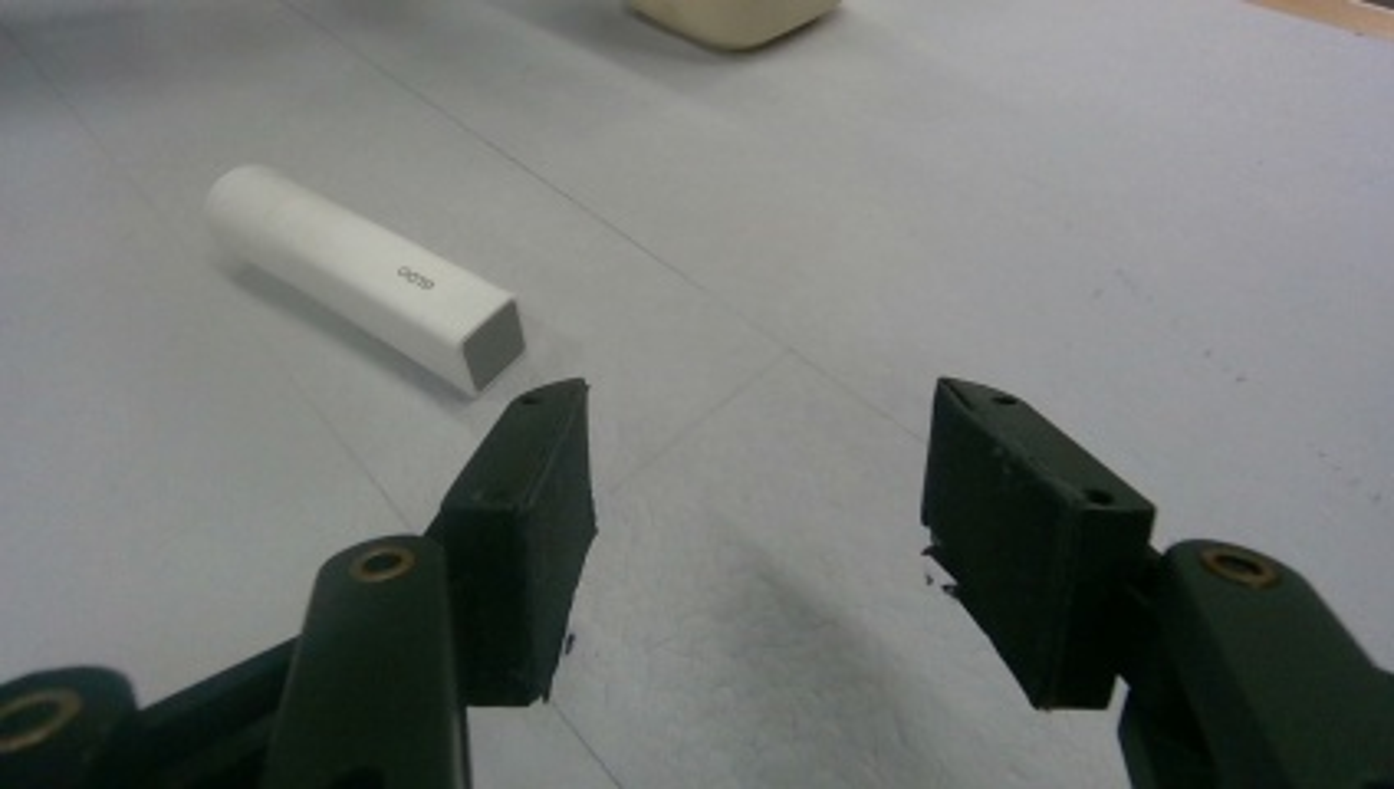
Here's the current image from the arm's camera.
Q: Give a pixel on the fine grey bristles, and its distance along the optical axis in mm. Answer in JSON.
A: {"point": null, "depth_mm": null}
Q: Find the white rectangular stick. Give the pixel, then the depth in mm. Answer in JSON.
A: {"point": [360, 274], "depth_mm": 162}
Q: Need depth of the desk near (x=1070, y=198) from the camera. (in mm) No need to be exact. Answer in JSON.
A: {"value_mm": 217}
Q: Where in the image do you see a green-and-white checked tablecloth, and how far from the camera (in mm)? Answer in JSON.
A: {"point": null, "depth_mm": null}
